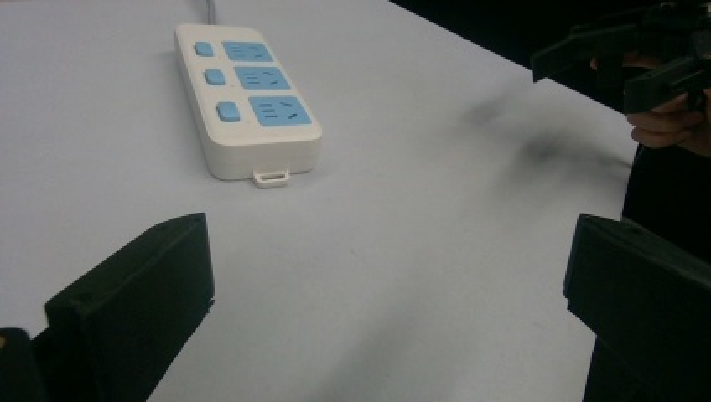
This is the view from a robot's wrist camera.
Is the surface at (106, 25) nearer the camera than the surface at (631, 176), or is it the reverse?
Answer:
The surface at (106, 25).
Is the surface at (133, 364) nearer the camera than the surface at (339, 305), or is it the reverse?
Answer:
The surface at (133, 364).
Is the surface at (411, 151) nearer the camera than the surface at (217, 347), or is it the reverse?
Answer:
The surface at (217, 347).
